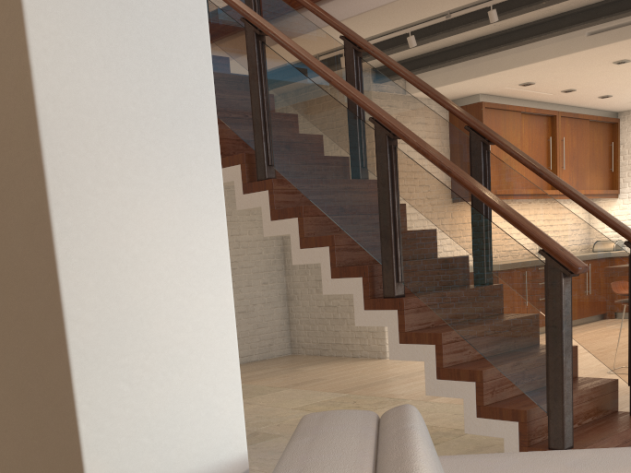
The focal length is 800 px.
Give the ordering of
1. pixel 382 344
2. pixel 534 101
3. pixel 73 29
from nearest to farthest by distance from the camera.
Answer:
1. pixel 73 29
2. pixel 382 344
3. pixel 534 101

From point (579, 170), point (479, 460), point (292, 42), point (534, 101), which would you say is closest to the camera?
point (479, 460)

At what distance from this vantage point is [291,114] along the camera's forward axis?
203 inches

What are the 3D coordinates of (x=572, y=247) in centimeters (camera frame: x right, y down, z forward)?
(149, 7, 482)

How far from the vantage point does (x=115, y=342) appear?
1.70 meters

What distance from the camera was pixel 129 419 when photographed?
1.71 meters

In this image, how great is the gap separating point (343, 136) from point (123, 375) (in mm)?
3309

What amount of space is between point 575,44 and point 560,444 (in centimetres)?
504

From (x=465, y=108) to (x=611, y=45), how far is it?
2.16 metres

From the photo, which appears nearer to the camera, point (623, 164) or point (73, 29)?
point (73, 29)

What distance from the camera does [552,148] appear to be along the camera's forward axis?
35.2 feet

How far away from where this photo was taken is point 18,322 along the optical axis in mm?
1771

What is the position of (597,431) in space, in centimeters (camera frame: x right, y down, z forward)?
(149, 102, 418)

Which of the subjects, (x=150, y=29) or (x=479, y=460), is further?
(x=479, y=460)

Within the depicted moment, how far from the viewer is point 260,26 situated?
207 inches

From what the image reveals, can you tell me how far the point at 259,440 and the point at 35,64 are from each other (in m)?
3.96

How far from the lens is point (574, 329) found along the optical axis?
480cm

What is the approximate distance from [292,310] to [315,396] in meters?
3.19

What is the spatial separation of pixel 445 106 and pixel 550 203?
0.95 meters

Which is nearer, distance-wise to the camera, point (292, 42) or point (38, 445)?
point (38, 445)

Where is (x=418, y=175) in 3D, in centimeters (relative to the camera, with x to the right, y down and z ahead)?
(55, -31, 448)

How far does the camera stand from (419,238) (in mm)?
4481

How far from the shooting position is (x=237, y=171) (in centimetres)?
546
